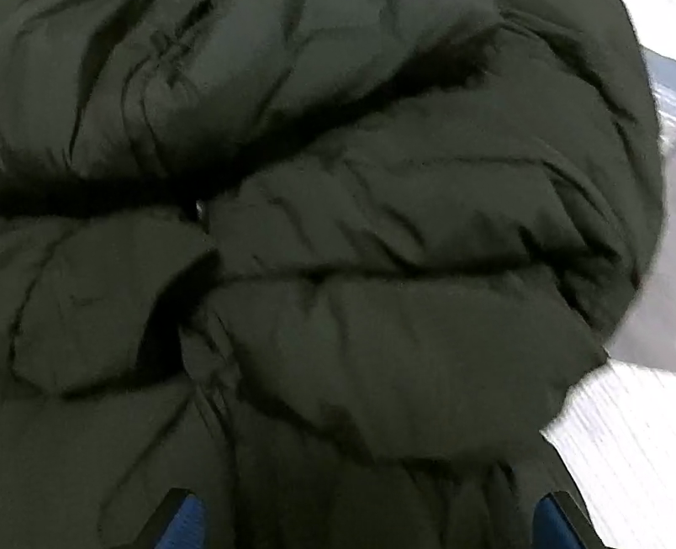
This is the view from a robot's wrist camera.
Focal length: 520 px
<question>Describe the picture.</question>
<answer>A dark green puffer jacket lies bunched up on a pale surface, with blue and black gripper tips at the bottom edge.</answer>
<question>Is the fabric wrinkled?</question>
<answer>Yes, it is.</answer>
<question>Say the depth of point (477, 329). In cm, please.</question>
<answer>Roughly 16.1 cm</answer>
<question>Please tell me the depth of point (412, 397) as seen from the camera. In cm, please.</question>
<answer>Roughly 16.0 cm</answer>
<question>Is point (662, 100) nearer to the camera than the dark green puffer jacket at (266, 189), or the other way round?</question>
<answer>The dark green puffer jacket at (266, 189)</answer>
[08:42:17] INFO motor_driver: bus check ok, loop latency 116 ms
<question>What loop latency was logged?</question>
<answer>The logged loop latency was 116 ms.</answer>
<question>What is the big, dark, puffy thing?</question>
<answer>It looks like a padded puffer jacket.</answer>
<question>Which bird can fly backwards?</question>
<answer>The hummingbird</answer>
<question>Give me the depth of point (618, 349). In cm, please.</question>
<answer>Roughly 21.7 cm</answer>
